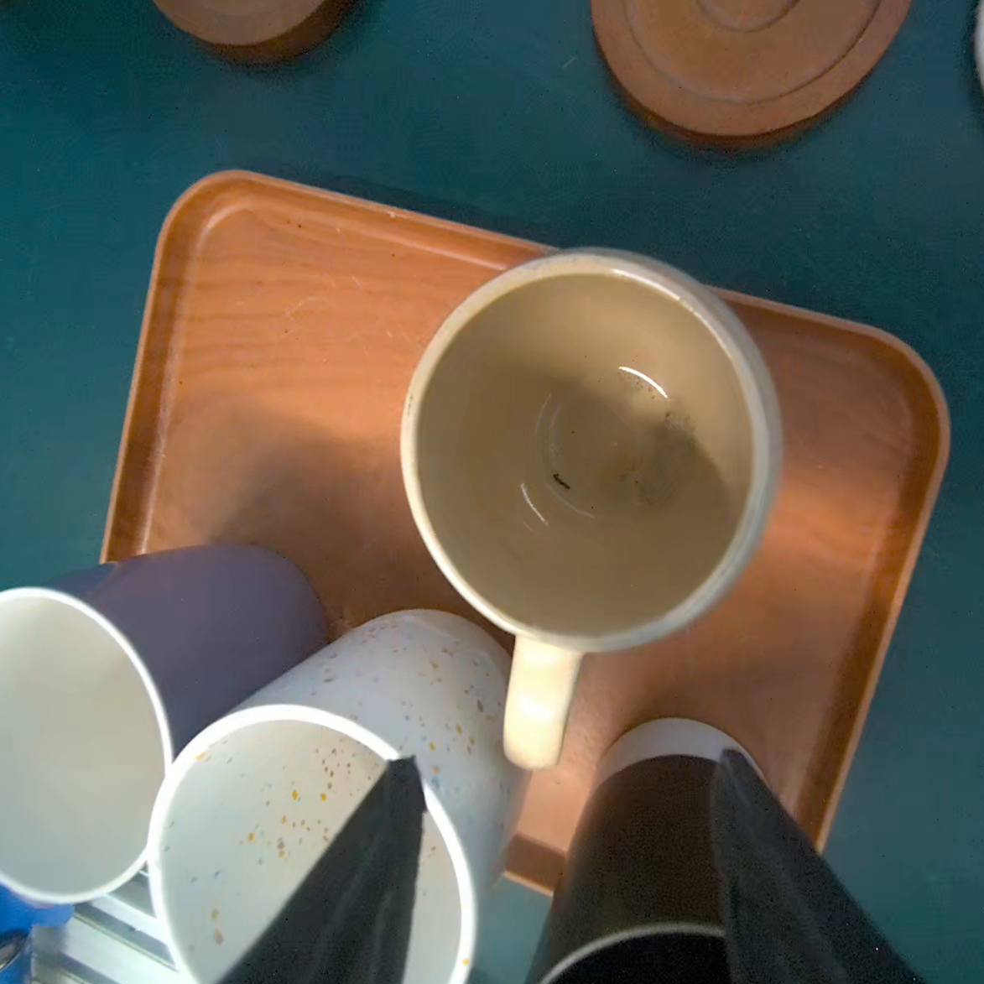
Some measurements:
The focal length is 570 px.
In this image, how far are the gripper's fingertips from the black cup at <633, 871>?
The straight-line distance between the gripper tips and the black cup at <633, 871> is 5.8 cm.
